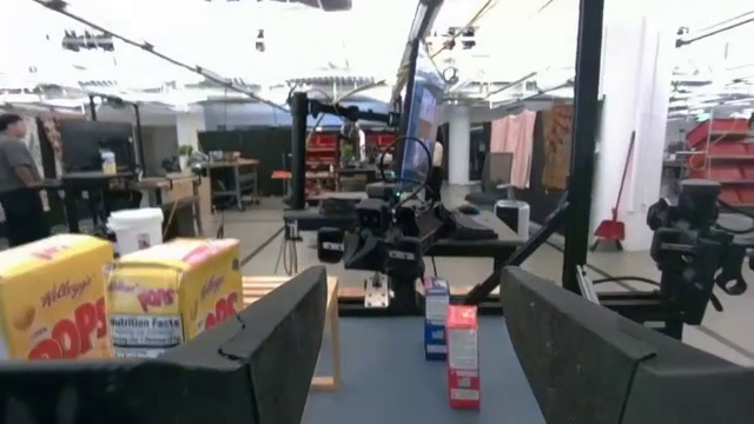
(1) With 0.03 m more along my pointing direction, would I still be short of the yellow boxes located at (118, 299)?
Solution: yes
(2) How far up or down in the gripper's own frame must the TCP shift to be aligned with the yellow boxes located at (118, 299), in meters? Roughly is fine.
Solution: down by 0.04 m
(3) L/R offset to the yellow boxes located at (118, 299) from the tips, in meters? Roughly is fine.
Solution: left by 0.13 m
